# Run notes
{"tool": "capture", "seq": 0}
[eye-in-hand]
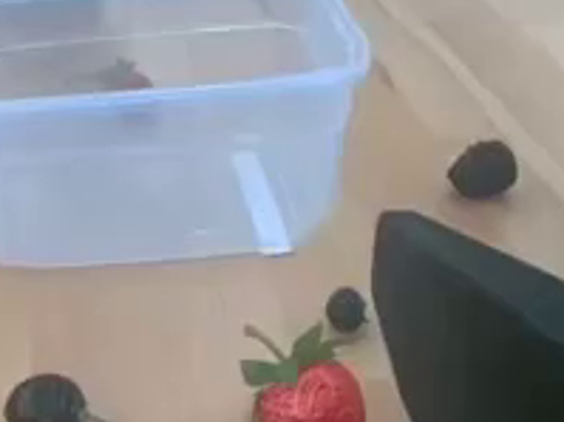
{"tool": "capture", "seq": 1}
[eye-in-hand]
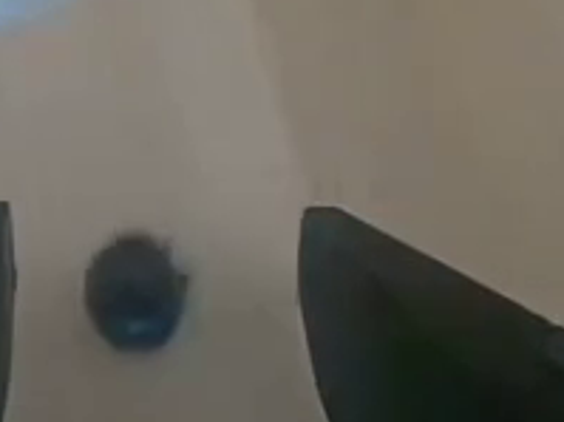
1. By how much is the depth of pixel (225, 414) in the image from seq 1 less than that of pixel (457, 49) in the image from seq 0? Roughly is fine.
418 mm
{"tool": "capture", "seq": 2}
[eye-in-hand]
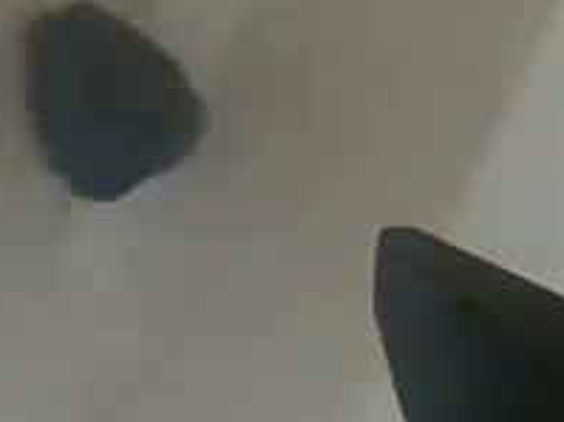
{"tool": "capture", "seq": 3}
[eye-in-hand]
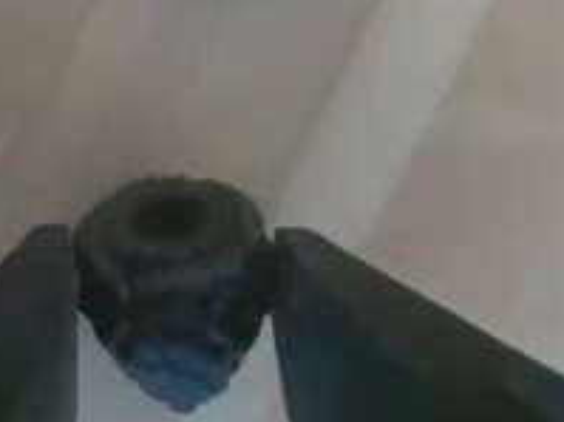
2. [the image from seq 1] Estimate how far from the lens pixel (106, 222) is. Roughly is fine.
about 127 mm
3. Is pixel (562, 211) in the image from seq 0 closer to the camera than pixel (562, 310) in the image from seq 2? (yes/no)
no
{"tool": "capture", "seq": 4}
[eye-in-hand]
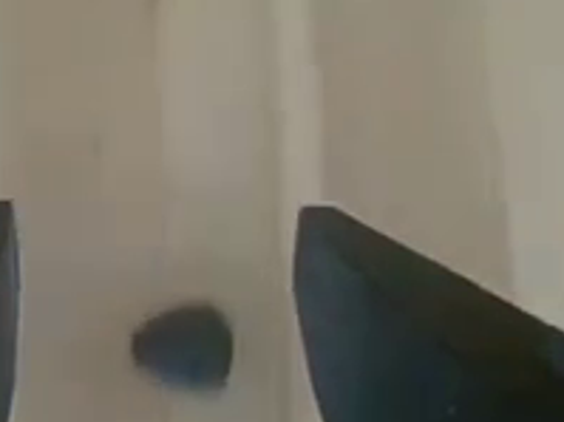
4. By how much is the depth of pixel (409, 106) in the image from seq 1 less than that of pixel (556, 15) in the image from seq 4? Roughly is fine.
135 mm
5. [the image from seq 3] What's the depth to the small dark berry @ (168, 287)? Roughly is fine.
about 98 mm
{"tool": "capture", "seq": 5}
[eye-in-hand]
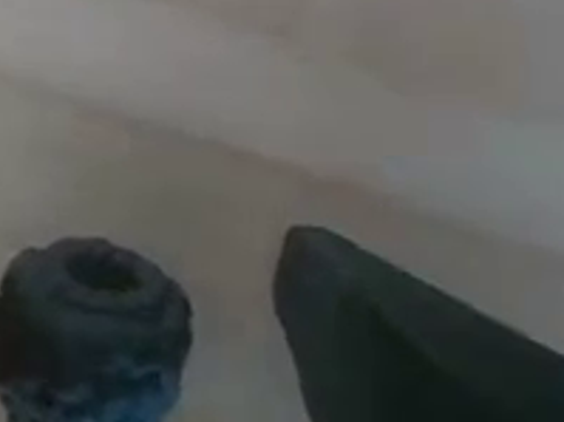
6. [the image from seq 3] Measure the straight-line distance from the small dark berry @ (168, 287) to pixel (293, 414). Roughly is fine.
about 18 mm
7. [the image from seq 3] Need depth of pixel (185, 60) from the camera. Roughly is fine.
about 109 mm
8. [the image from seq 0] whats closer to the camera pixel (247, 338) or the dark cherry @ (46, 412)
the dark cherry @ (46, 412)
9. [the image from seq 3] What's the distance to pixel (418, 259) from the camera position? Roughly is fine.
about 128 mm
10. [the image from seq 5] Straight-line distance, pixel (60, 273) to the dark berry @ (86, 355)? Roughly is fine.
about 8 mm
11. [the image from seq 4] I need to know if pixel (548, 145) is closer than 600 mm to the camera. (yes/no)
yes
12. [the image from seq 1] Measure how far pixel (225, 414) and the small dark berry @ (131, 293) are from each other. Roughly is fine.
about 20 mm
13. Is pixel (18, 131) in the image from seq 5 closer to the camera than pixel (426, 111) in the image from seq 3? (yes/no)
yes
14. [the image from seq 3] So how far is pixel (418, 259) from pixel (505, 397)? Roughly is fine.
about 58 mm
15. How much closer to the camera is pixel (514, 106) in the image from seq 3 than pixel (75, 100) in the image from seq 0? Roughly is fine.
178 mm
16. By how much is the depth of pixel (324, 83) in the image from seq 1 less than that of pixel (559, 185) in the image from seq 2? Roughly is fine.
29 mm
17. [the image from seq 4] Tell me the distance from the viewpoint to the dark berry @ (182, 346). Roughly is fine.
about 255 mm
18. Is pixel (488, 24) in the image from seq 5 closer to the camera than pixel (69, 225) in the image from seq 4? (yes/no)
yes
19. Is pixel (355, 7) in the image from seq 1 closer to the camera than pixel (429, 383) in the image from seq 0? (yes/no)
no
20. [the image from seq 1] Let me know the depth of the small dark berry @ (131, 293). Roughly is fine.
about 122 mm
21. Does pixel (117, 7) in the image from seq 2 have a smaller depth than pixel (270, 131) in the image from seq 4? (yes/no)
yes
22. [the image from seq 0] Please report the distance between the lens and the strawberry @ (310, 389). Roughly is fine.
about 281 mm
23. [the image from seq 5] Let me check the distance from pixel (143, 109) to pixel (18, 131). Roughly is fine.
about 14 mm
